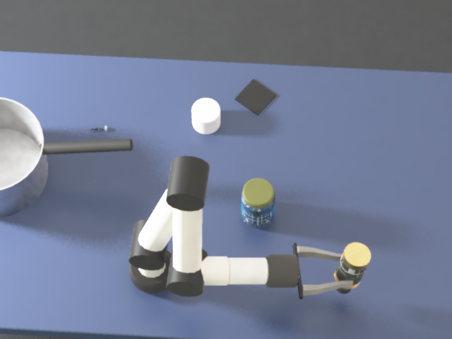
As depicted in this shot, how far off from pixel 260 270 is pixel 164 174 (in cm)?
35.9

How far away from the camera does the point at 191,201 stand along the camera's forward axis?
2.79 meters

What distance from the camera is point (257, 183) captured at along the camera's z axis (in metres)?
3.13

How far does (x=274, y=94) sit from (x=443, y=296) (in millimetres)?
526

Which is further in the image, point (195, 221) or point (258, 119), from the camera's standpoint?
point (258, 119)

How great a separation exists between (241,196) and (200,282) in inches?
12.34

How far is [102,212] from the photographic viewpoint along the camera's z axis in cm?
321.1

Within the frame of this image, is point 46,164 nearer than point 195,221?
No

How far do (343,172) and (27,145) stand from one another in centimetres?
61.0

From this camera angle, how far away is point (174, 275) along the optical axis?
116.22 inches

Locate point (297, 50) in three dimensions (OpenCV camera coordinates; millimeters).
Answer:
(177, -293, 4188)

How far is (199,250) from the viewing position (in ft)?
9.58

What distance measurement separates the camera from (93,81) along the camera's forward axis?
131.67 inches

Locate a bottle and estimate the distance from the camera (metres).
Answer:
[352,265], 2.976 metres

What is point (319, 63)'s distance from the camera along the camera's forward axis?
417.1cm

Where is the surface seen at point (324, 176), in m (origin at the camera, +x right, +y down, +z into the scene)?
(0.188, 0.014, 3.241)

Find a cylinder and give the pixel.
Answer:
(206, 116)

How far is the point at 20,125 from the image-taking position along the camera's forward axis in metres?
3.26
